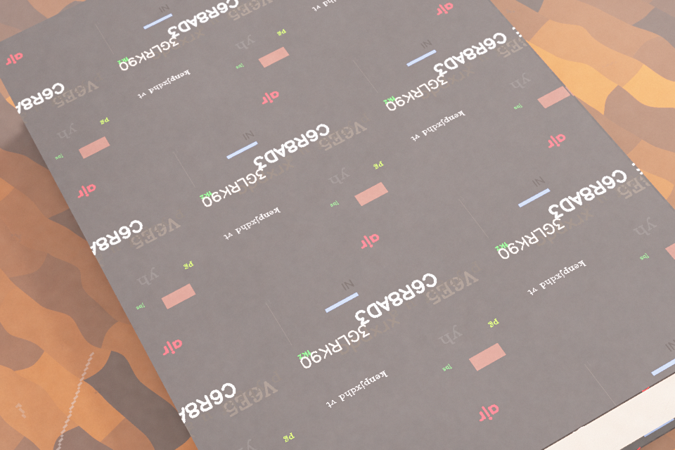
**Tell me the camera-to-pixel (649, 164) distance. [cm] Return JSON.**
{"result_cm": 35.6}

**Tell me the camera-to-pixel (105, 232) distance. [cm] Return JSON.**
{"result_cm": 32.7}

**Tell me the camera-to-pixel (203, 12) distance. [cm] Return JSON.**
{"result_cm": 36.3}

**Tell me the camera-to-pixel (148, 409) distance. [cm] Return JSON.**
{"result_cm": 33.6}

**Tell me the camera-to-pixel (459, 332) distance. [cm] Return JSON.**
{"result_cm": 29.9}

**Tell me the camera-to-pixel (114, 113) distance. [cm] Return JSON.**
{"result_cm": 34.7}

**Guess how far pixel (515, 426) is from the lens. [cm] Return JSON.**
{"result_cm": 28.5}

